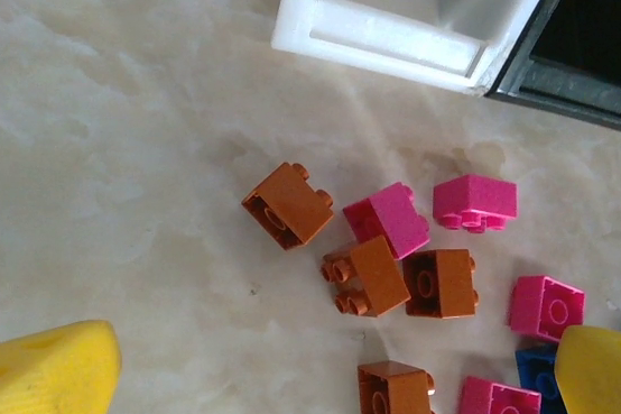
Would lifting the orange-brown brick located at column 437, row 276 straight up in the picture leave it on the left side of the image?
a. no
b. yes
a.
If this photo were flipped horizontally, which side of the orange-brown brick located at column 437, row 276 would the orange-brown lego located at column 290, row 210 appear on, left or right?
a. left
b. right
b.
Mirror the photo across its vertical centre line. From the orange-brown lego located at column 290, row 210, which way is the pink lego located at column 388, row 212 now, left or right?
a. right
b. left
b.
